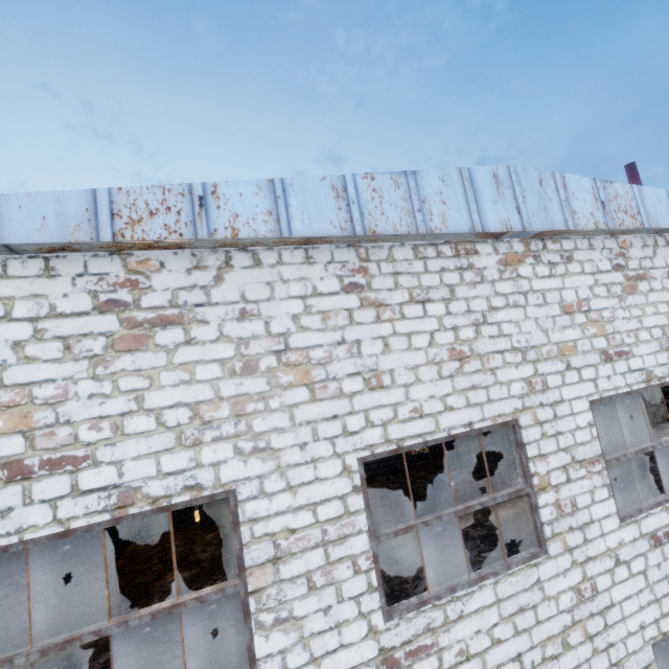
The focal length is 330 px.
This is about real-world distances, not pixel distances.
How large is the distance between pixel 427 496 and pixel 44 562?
32.5 ft

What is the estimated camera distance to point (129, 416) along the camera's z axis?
154 inches

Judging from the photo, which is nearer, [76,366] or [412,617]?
[76,366]

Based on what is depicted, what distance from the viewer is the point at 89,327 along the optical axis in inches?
155

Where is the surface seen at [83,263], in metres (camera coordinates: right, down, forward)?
(-3.04, -0.85, 4.04)

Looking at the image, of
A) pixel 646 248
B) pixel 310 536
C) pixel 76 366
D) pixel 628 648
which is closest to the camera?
pixel 76 366

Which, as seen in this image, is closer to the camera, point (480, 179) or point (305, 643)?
point (305, 643)

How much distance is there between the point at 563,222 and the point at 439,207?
266 cm

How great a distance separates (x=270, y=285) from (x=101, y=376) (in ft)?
7.52

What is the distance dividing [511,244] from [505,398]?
281 centimetres

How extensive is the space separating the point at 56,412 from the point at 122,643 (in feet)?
19.1

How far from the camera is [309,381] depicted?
4598mm

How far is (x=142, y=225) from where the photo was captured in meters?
4.03

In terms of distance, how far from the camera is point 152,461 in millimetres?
3900

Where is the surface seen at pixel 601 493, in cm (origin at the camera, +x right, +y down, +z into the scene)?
(457, 273, 573)

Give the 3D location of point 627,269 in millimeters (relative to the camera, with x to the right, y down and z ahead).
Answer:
(6061, -1350, 6914)

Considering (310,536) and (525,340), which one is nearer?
(310,536)

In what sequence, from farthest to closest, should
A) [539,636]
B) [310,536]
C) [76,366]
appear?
[539,636] → [310,536] → [76,366]

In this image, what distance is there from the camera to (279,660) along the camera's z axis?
3.93m

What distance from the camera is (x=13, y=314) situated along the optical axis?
148 inches

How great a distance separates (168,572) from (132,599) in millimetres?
1063

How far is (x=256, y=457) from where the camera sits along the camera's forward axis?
423cm

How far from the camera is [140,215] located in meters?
4.04
